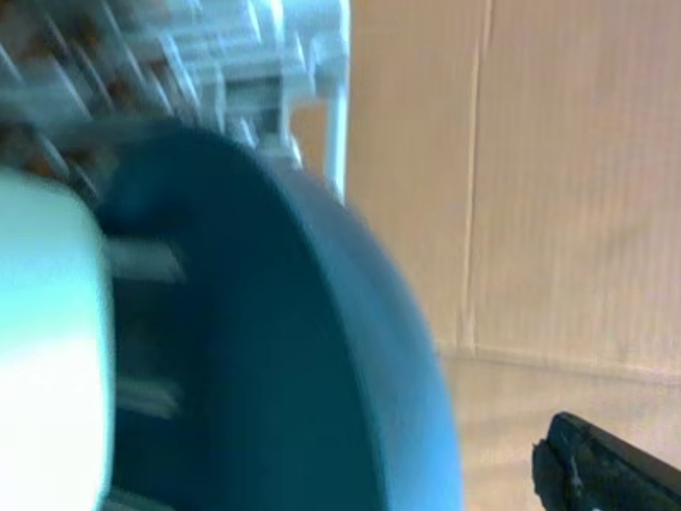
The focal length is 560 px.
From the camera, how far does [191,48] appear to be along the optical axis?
30.6cm

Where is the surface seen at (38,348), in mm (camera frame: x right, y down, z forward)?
(-66, 21, 114)

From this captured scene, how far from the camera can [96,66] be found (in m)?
0.25

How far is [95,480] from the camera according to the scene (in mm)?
128

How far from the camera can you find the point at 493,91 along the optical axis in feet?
1.27

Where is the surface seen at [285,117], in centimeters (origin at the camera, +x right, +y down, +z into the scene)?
(-3.5, -8.7, 35.2)

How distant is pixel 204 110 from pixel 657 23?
0.887ft

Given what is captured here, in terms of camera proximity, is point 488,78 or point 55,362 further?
point 488,78

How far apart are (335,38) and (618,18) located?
0.554 ft

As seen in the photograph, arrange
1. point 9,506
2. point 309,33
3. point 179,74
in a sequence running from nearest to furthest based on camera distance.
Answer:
point 9,506
point 179,74
point 309,33

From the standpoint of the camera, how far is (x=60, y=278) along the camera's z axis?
0.12m

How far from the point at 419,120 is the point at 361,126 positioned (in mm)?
42

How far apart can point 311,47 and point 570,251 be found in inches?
8.26

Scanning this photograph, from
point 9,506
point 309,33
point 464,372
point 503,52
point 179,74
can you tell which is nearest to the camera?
point 9,506

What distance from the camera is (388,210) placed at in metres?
0.42

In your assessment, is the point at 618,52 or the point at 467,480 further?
the point at 467,480

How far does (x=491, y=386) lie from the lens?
409 mm

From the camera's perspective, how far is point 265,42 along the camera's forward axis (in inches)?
13.06

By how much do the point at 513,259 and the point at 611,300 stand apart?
0.204 ft

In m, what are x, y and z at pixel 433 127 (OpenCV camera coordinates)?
(0.063, -0.089, 0.402)

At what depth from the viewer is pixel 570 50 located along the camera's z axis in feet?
1.22

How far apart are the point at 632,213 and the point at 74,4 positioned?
335mm
